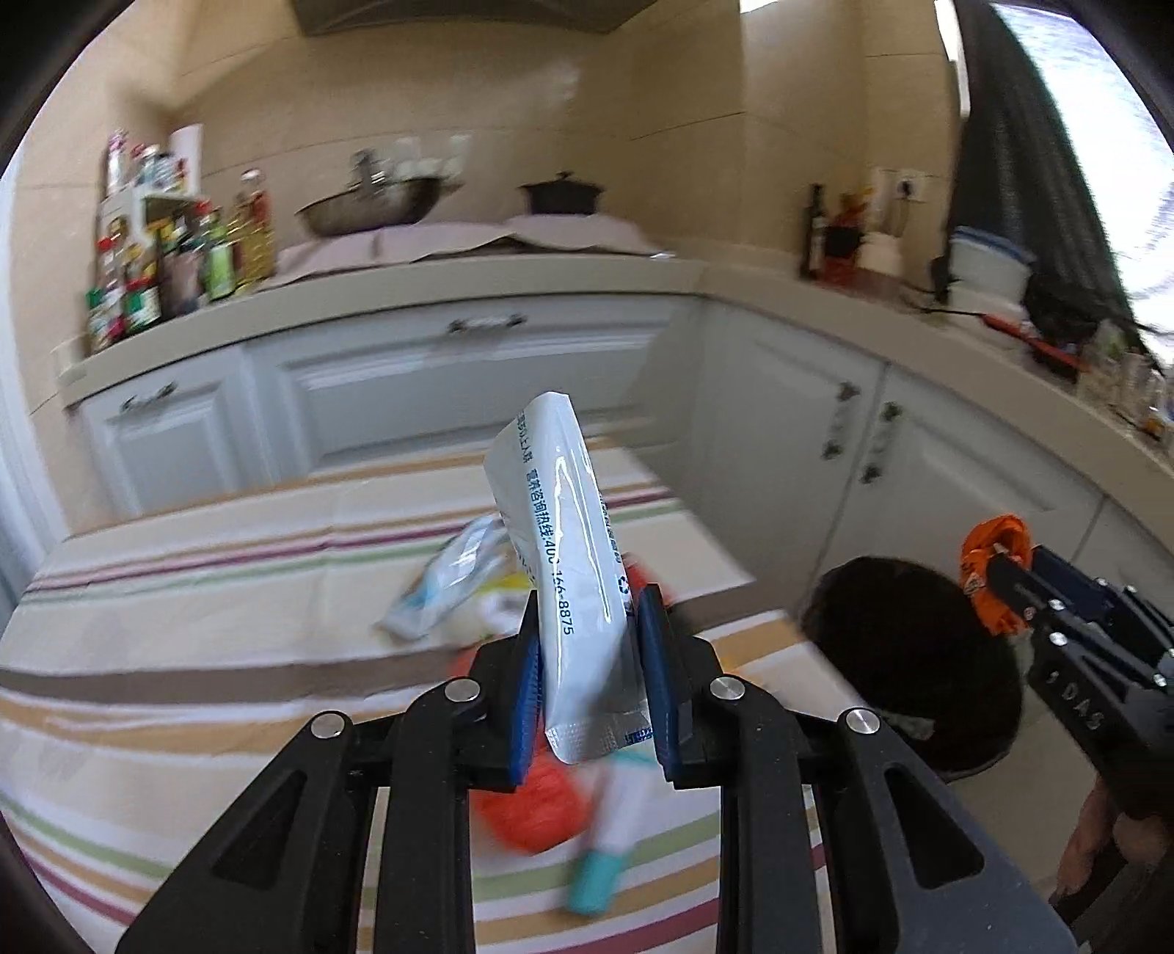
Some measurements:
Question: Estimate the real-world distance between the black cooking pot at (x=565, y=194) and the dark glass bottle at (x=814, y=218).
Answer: About 55.4 cm.

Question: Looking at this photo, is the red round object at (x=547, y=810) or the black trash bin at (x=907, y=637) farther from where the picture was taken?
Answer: The black trash bin is further.

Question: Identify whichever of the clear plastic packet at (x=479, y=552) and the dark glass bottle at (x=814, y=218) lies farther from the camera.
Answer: The dark glass bottle.

